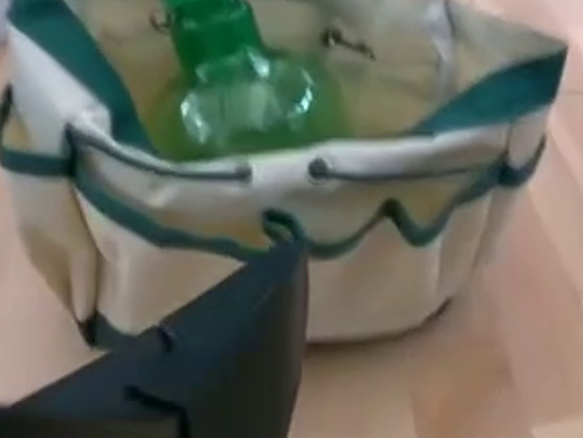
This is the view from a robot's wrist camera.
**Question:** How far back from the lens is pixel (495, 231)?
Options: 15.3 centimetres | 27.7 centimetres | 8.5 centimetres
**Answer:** 27.7 centimetres

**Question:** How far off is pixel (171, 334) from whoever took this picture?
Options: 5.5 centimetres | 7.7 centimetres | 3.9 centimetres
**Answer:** 7.7 centimetres

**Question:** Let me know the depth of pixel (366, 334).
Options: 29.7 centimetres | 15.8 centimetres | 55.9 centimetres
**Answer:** 29.7 centimetres

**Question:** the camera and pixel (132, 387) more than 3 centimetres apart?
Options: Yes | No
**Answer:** Yes

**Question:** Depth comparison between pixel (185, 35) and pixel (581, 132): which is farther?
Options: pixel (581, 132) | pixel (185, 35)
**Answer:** pixel (581, 132)

